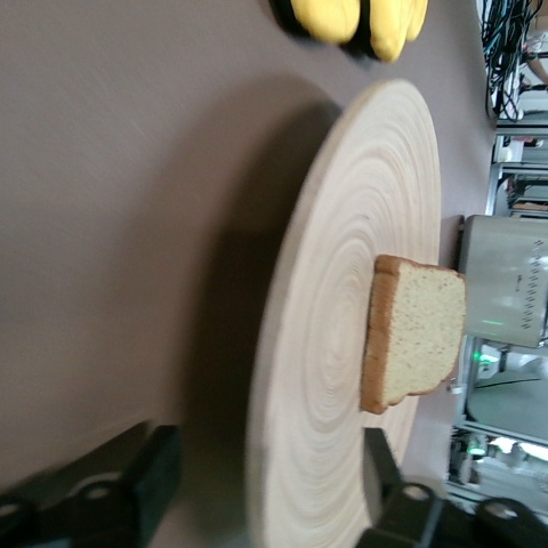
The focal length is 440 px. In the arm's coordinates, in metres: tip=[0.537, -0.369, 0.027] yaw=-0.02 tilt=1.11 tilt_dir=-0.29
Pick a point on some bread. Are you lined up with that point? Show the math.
Bread: pixel (418, 299)
Going straight down, the gripper lands at: (207, 424)
Gap right in the picture ≈ 0.196 m
Gap up in the picture ≈ -0.011 m (measured parallel to the ground, though from here the point appears above the landing spot)
Picture right, in the arm's axes = (cos(yaw), sin(yaw)) = (cos(-0.02), sin(-0.02)) = (1.000, -0.020)
Picture up, in the arm's axes = (-sin(yaw), cos(yaw)) = (0.020, 1.000)
Move = gap right · picture right + gap up · picture up = 0.196 · (1.000, -0.020) + (-0.011) · (0.020, 1.000) = (0.196, -0.015) m
New position = tip + move = (0.537, -0.369) + (0.196, -0.015) = (0.733, -0.384) m
Distance to move = √(0.196² + (-0.015)²) = 0.197 m
Lined up (within 0.02 m)? 0.197 ≥ 0.02, so no
